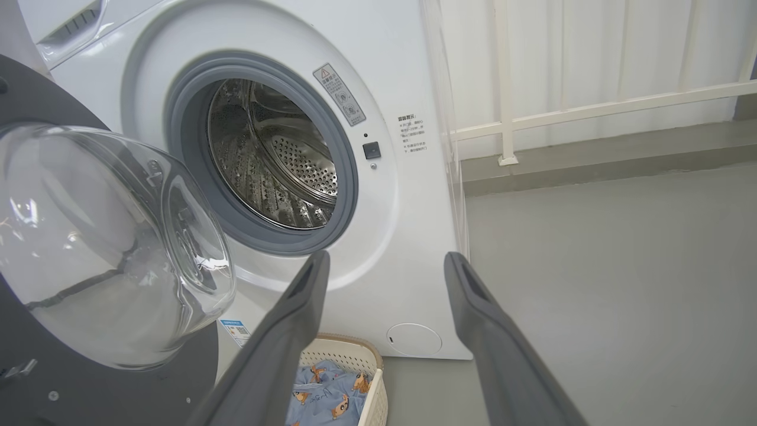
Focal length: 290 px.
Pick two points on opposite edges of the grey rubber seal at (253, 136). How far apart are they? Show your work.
Physical size: about 32.4 cm
Edges: (200, 59), (329, 244)
Apparent size = sqrt((329 - 200)^2 + (244 - 59)^2) = 226 px
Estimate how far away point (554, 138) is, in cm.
109.7
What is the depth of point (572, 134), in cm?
107.6
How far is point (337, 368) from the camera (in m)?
0.544
